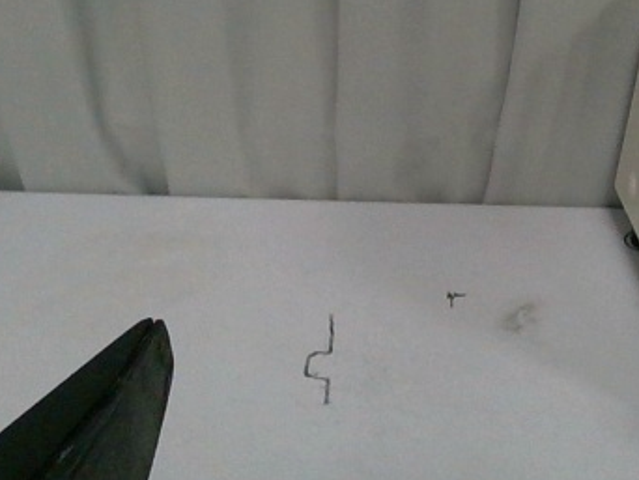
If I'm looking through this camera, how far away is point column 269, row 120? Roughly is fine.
Looks like 54 centimeters.
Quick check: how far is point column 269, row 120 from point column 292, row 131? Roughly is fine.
2 centimeters or so.
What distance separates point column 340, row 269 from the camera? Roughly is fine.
The camera is 52 centimeters from point column 340, row 269.
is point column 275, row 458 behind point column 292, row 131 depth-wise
no
